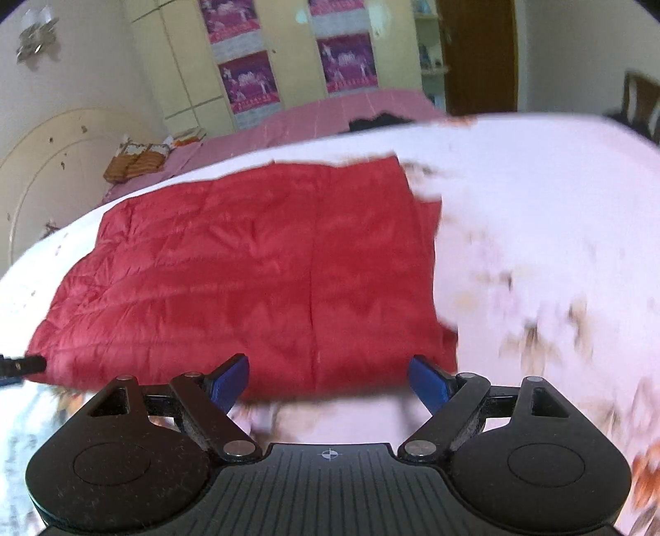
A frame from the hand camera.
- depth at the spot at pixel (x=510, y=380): 17.3 centimetres.
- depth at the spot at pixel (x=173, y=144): 180.2 centimetres.
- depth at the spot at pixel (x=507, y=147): 39.3 centimetres.
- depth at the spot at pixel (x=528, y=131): 43.1 centimetres.
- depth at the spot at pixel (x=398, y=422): 17.3 centimetres.
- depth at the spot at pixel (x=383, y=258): 23.7 centimetres.
